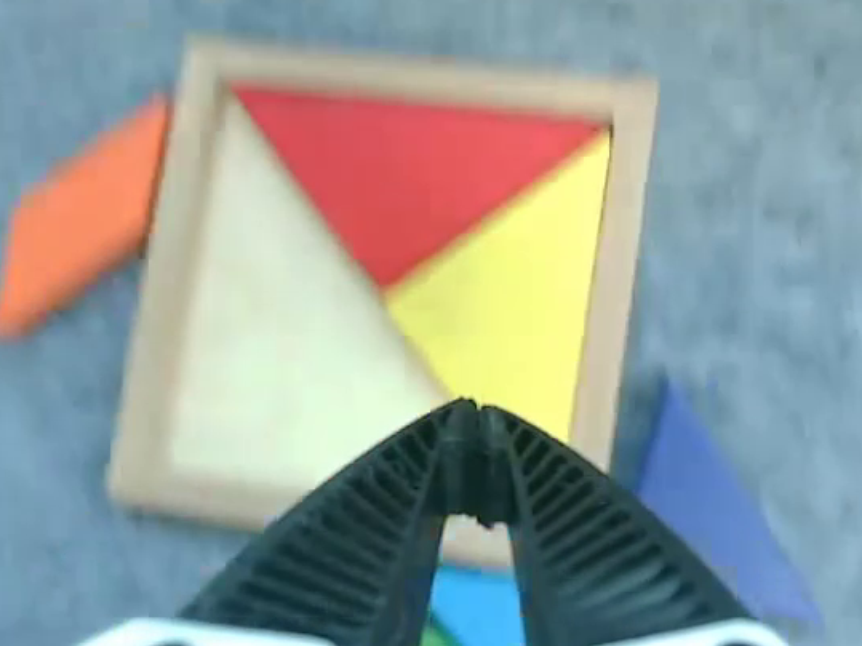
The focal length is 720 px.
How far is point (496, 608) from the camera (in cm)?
17.0
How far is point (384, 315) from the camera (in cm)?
18.3
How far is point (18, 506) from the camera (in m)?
0.19
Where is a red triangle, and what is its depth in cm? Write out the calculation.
Location: (402, 176)
Edges: (403, 274), (419, 104)
Size in the image = √((419 - 403)² + (274 - 104)²) = 171 px
Physical size ≈ 4.3 cm
Depth = focal length × physical size / size in the image = 720 × 4.3 / 171 = 18.1 cm
